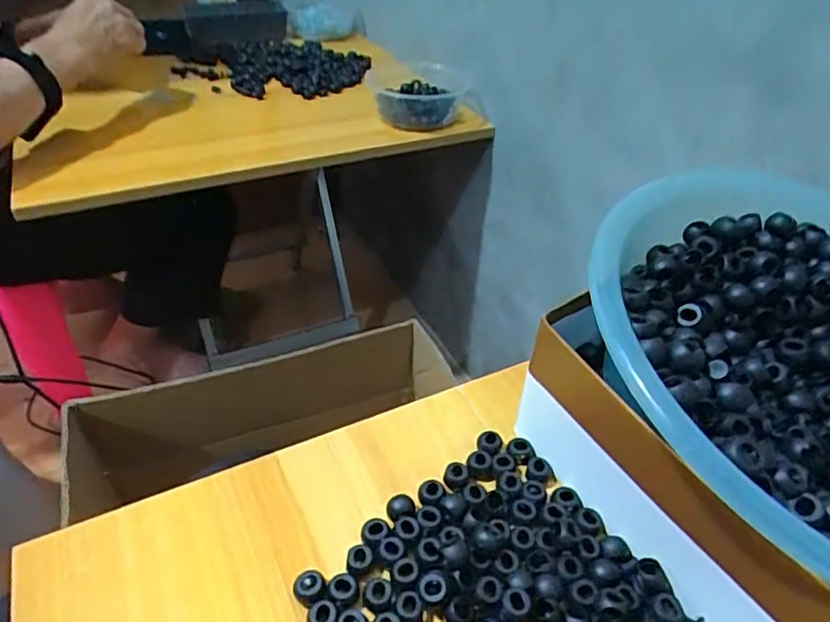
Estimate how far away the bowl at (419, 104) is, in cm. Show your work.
Edge pixels: (371, 88), (467, 88)
Real size ≈ 13.5 cm
Apparent size = 467 - 371 = 96 px
Focal length ≈ 580 px
Depth = focal length * real size / apparent size = 580 * 13.5 / 96 = 81.6 cm
